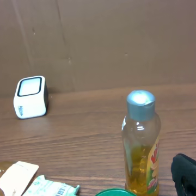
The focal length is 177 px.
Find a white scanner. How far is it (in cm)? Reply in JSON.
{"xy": [31, 97], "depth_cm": 50.9}
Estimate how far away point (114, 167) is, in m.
0.32
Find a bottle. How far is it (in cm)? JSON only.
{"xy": [142, 147], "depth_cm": 20.6}
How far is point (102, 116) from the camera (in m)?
0.47
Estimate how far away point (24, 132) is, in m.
0.46
